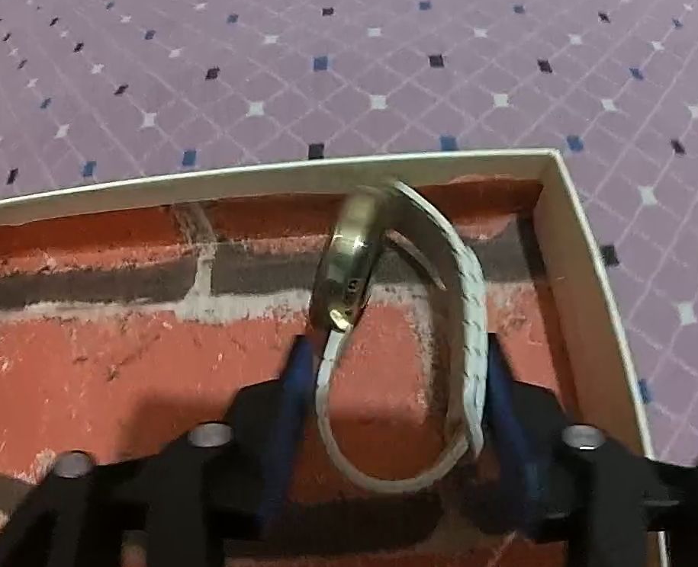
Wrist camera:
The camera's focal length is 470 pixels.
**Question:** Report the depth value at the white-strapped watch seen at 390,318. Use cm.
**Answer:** 14.8

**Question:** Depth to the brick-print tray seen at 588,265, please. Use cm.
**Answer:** 11.8

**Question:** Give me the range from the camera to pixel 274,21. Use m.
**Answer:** 0.223

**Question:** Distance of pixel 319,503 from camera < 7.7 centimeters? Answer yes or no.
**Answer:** no

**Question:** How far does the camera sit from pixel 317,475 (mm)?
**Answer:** 128

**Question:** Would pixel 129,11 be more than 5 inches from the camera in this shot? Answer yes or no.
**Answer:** yes

